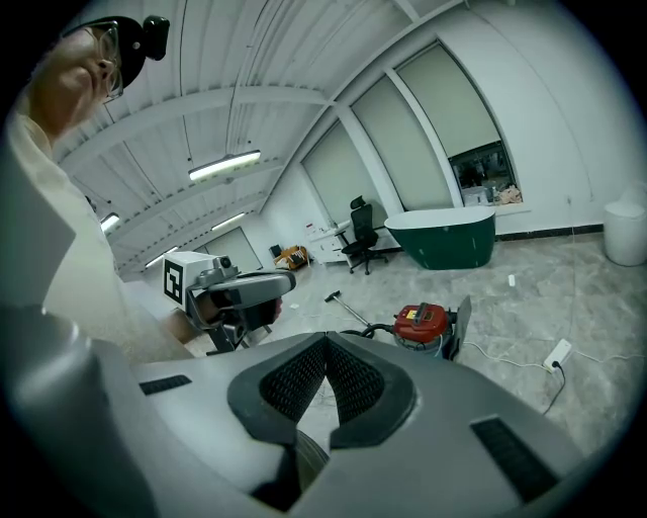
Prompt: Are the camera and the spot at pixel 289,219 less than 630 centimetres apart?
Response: yes

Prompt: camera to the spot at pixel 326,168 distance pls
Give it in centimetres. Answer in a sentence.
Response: The range from the camera to the spot at pixel 326,168 is 296 centimetres.

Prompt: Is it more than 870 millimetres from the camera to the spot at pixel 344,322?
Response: yes

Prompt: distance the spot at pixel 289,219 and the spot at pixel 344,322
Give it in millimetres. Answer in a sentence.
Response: The distance of the spot at pixel 289,219 from the spot at pixel 344,322 is about 4009 millimetres.

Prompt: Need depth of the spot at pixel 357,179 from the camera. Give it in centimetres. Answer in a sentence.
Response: The range from the camera to the spot at pixel 357,179 is 260 centimetres.

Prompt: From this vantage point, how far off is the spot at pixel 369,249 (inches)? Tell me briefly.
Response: The depth of the spot at pixel 369,249 is 117 inches.

